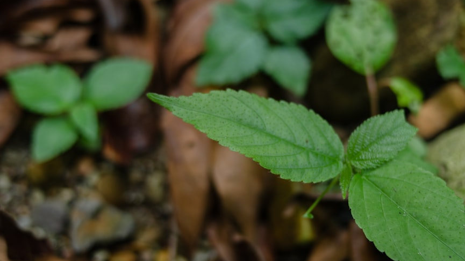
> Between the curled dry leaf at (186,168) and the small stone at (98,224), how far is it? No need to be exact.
about 40 mm
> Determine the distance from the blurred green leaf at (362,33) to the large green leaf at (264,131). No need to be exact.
about 80 mm
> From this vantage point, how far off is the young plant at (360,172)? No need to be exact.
about 182 mm
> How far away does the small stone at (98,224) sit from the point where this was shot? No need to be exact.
about 229 mm
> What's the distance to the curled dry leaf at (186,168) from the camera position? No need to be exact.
about 227 mm
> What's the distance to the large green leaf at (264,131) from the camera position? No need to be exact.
about 174 mm
